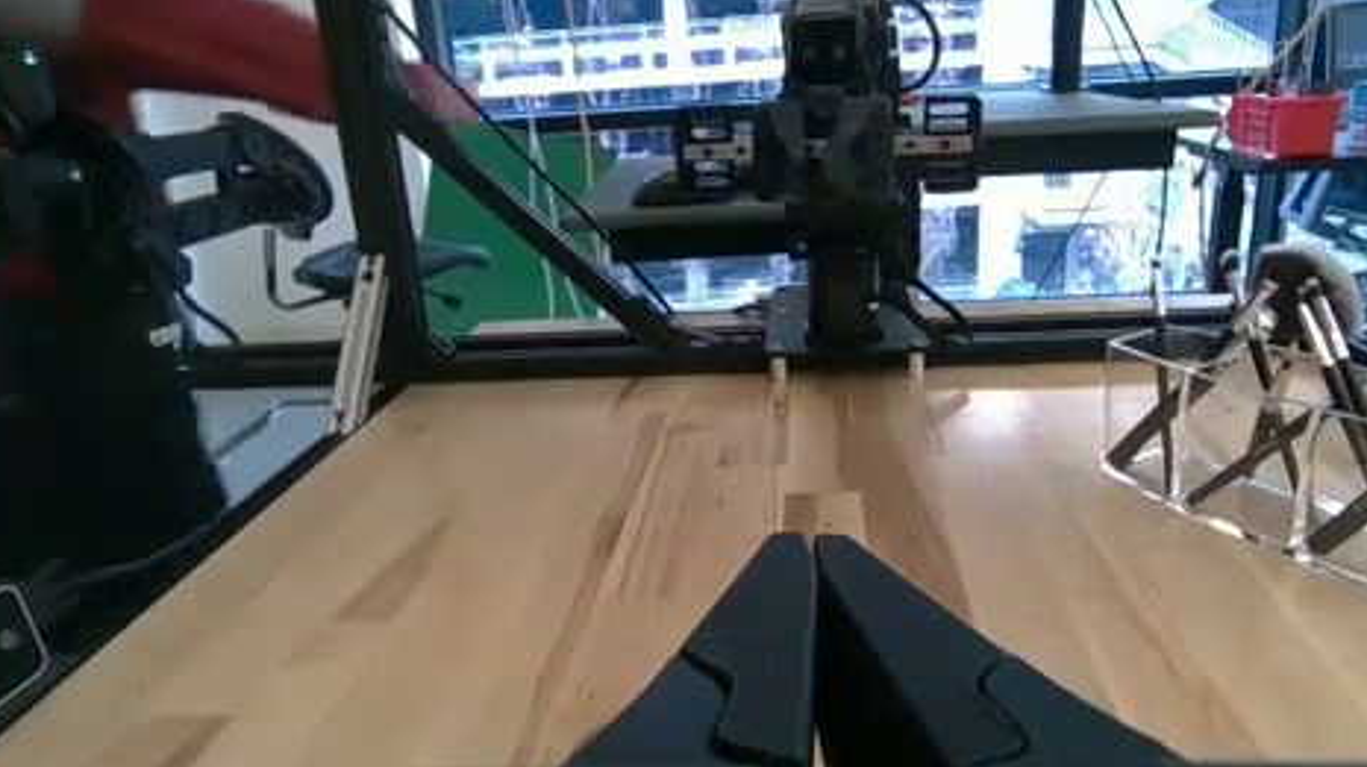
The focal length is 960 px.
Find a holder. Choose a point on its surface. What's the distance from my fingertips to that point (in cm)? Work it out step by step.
Where the fingertips would meet: at (824, 570), depth ≈ 10.9 cm
Holder: at (1265, 477), depth ≈ 48.2 cm
Ahead = object depth - fingertip depth = 48.2 - 10.9 = 37.3 cm
Right of the fingertips ≈ 26.0 cm
Down from the fingertips ≈ 1.7 cm
Straight-line distance = sqrt(ahead^2 + right^2 + down^2) = sqrt(37.3^2 + 26.0^2 + 1.7^2) = 45.5 cm
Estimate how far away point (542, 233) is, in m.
0.75
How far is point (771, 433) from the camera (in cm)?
64.0
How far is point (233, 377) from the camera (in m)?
0.79
